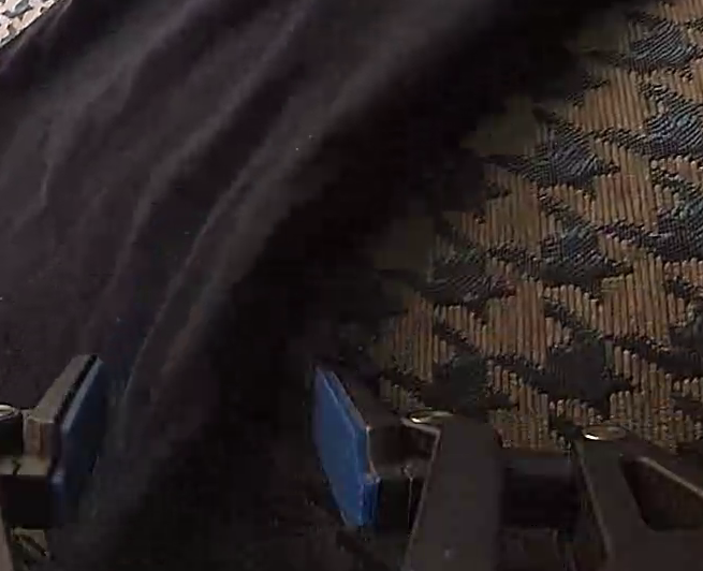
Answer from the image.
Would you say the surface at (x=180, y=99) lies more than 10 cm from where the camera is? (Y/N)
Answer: Y
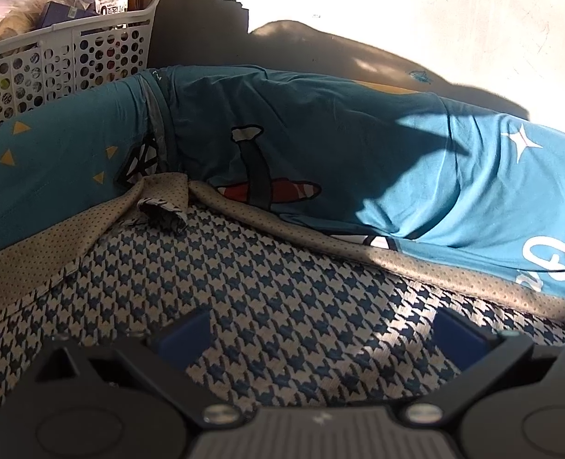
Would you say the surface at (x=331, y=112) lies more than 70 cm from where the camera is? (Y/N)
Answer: N
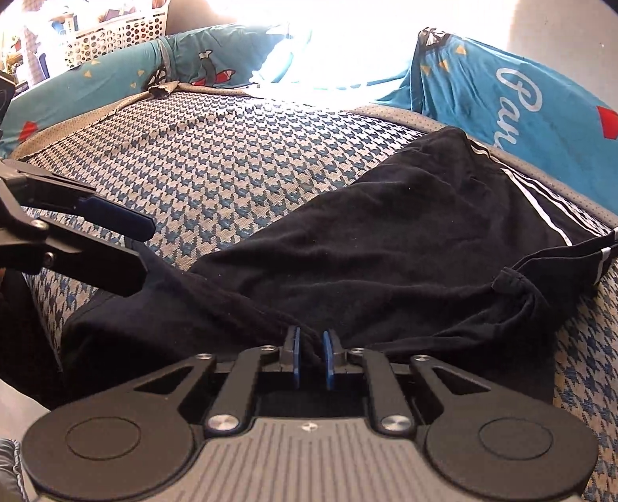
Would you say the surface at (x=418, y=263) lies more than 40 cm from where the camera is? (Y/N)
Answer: N
